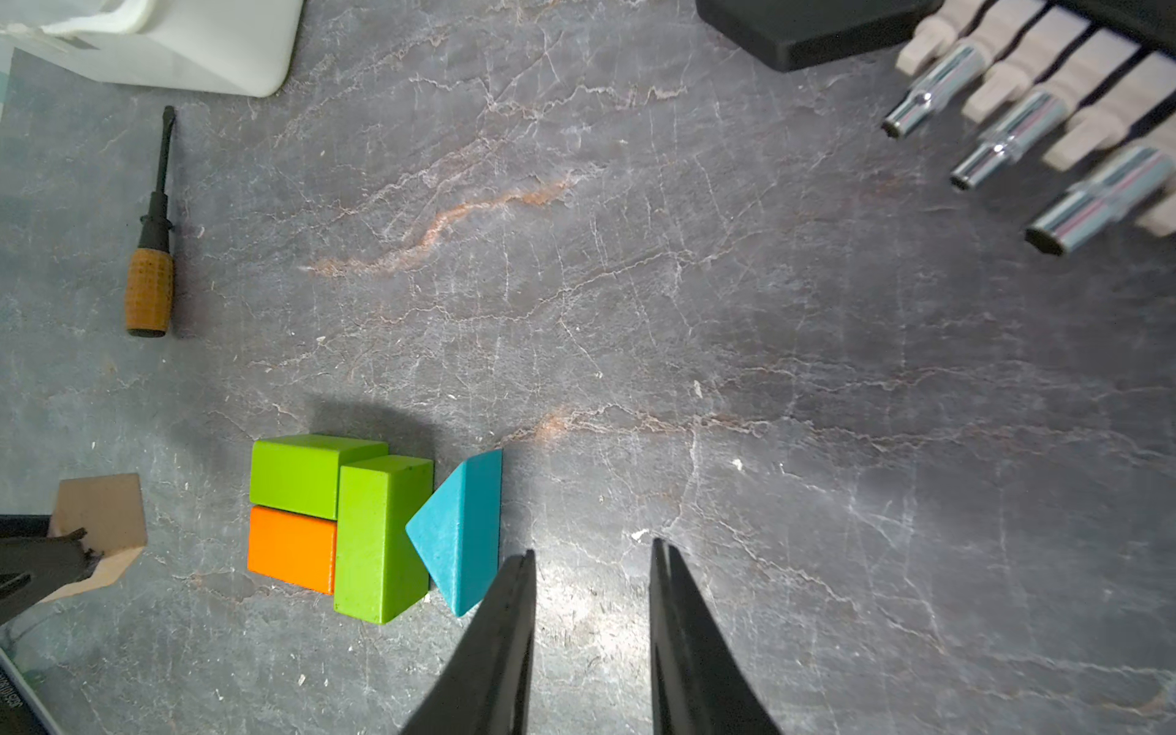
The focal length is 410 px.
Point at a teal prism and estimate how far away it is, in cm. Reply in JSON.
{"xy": [460, 527], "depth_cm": 16.8}
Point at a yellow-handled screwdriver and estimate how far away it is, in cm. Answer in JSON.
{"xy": [149, 279], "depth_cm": 28.1}
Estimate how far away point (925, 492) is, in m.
0.14
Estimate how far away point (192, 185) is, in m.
0.30
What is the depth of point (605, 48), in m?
0.19
